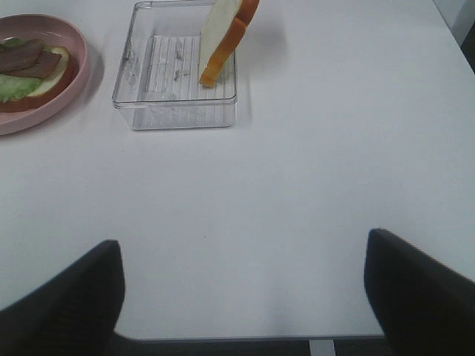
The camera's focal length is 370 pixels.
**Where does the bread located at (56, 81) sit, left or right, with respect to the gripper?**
left

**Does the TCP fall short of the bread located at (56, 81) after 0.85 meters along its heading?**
no

